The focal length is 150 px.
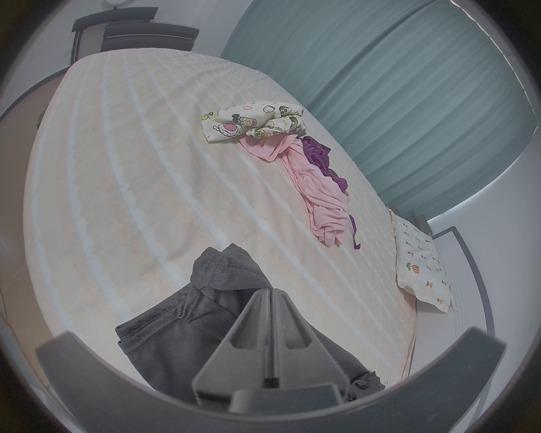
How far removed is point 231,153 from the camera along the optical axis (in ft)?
0.963

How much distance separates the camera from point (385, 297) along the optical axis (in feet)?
1.280

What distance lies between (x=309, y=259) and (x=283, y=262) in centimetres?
6.4

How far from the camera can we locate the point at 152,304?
12.2 centimetres

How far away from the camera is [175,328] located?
0.382 feet

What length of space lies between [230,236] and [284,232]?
0.105m

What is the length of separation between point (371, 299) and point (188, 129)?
2.083ft

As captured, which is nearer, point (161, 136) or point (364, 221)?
point (161, 136)

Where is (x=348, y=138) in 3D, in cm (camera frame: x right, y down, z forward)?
(74.3, -73.7, 117.4)

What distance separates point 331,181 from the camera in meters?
0.332

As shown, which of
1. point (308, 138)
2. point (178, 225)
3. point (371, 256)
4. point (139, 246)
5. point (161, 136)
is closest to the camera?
point (139, 246)

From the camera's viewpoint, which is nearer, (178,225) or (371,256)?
(178,225)

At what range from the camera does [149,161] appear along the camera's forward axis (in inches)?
7.30

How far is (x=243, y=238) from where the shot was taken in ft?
0.730

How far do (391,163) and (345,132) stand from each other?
51.2cm

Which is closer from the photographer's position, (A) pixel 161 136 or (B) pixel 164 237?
(B) pixel 164 237

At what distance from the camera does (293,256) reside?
0.259 metres

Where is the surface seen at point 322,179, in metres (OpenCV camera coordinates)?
(0.127, -0.090, 0.336)

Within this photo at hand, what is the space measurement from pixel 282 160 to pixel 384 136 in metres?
1.260

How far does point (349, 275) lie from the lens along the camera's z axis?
32.6cm

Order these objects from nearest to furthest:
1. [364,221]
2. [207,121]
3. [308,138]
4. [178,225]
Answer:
1. [178,225]
2. [207,121]
3. [308,138]
4. [364,221]

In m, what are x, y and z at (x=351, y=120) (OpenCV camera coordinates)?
(0.746, -0.876, 1.078)

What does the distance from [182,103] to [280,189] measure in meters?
0.334
